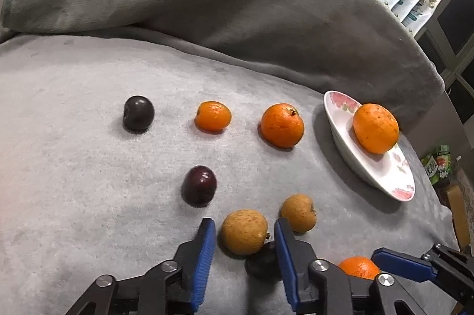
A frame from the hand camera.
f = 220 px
open gripper how much for the big orange at pixel <282, 127>? Answer in centimeters. Answer in a sentence. Answer: I'd put it at 4.0 cm.
open gripper how much for the dark plum at pixel <200, 183>? Answer in centimeters. Tell me briefly. Answer: 2.0 cm
Compute the depth of the big orange at pixel <282, 127> in camera coordinates. Answer in centimeters. Tell me briefly. Answer: Roughly 18.4 cm.
Which is more close to camera, the dark plum at pixel <200, 183> or the brown round fruit at pixel <298, 208>? Answer in a sentence. Answer: The dark plum is nearer the lens.
